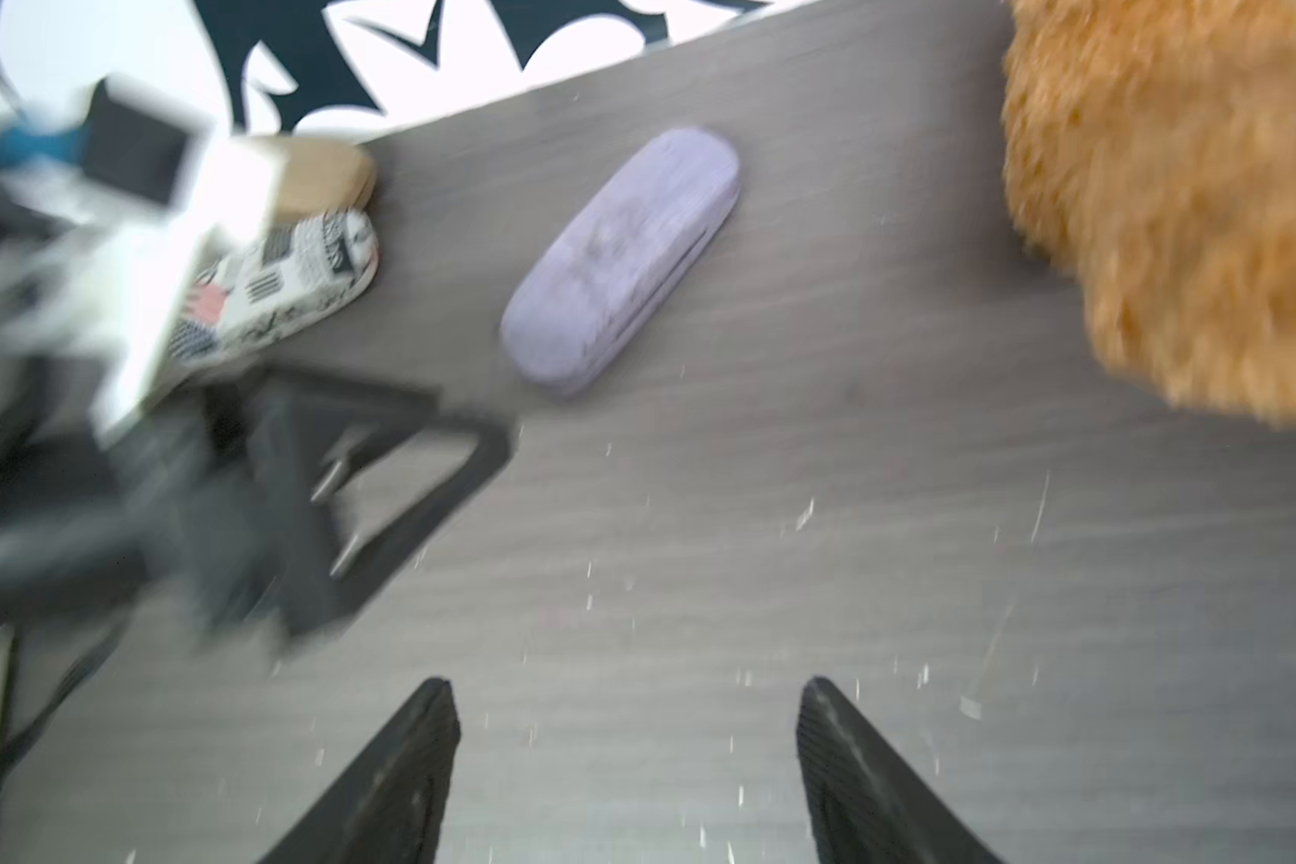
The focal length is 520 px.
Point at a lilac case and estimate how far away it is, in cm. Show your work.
Pixel: (587, 297)
Edges: (522, 373), (720, 138)
Apparent size = √((720 - 522)² + (373 - 138)²) = 307 px
Actual size ≈ 17.3 cm
Depth = focal length × actual size / apparent size = 520 × 17.3 / 307 = 29.3 cm
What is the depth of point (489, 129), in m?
0.390
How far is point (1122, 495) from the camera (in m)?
0.208
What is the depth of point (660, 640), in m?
0.237
